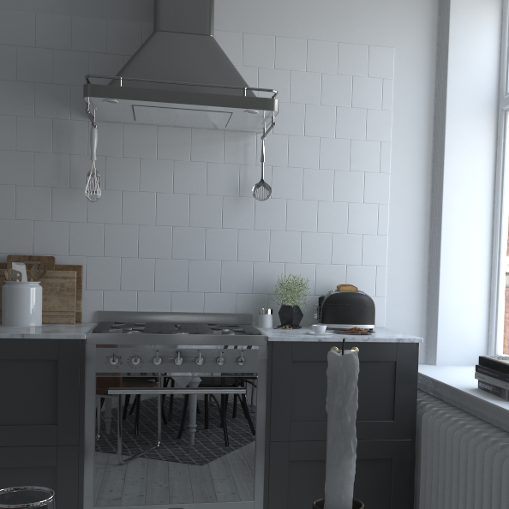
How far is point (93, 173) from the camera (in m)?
3.625
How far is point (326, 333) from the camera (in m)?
3.578
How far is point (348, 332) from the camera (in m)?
3.649
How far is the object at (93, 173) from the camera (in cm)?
369.2
